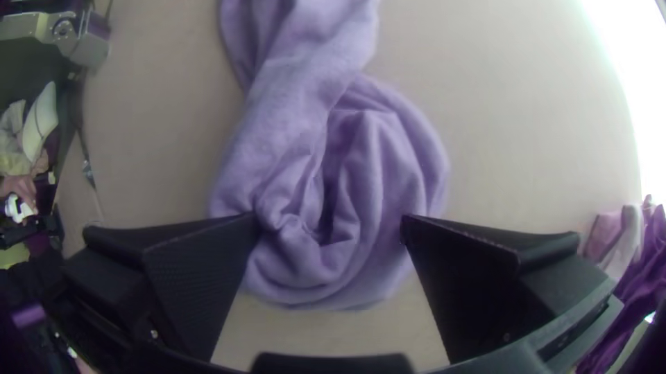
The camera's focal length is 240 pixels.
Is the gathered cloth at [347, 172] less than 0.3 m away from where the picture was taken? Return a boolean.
true
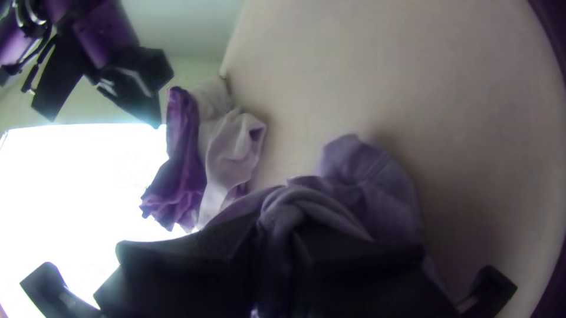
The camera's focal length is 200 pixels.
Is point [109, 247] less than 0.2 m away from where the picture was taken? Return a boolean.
false
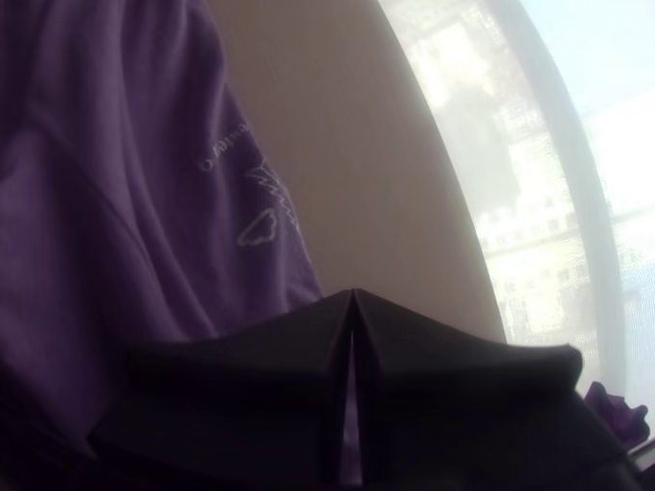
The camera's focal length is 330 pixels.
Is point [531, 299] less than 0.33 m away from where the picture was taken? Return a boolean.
false
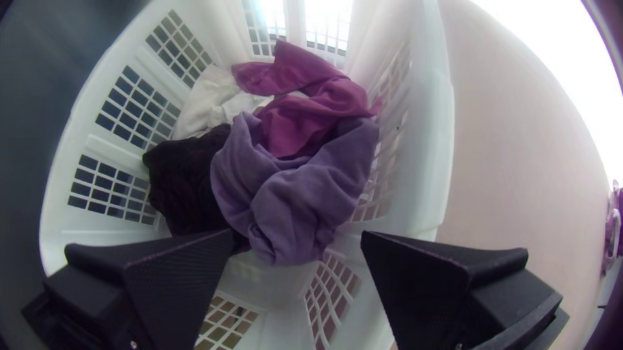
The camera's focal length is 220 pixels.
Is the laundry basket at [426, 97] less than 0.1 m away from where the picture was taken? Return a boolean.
false
